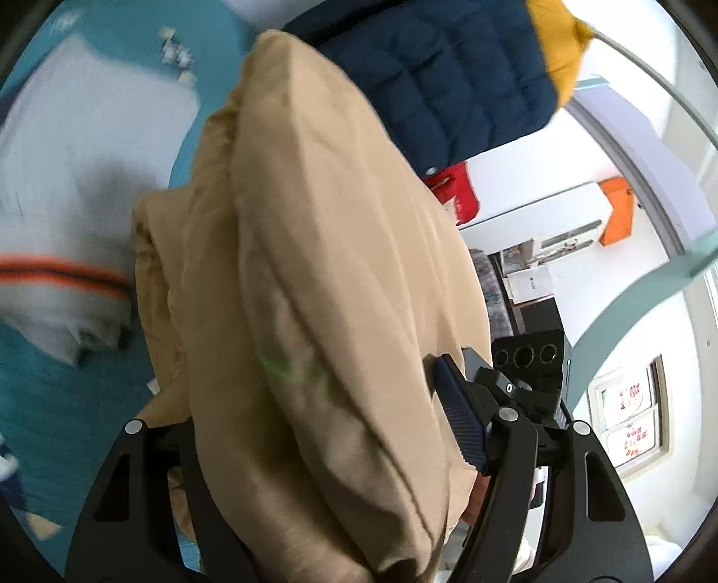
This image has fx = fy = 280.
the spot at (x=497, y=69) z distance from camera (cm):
46
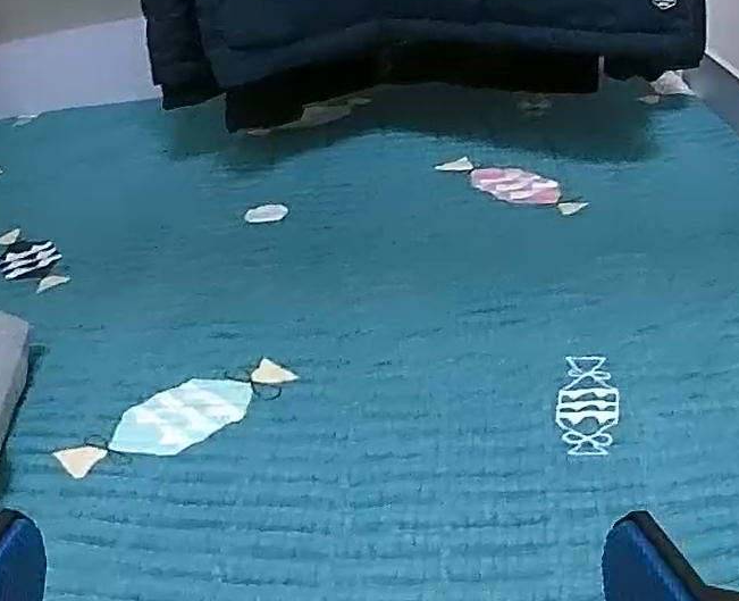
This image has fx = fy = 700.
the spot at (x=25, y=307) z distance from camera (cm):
60
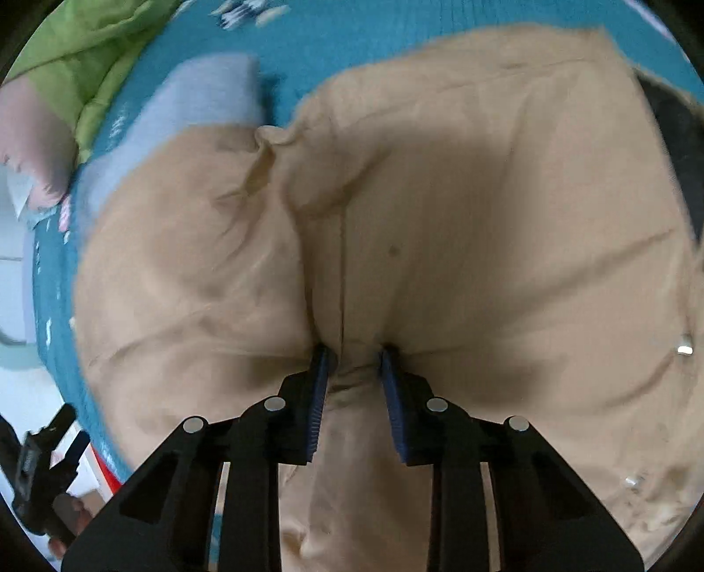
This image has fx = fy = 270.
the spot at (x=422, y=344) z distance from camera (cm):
10
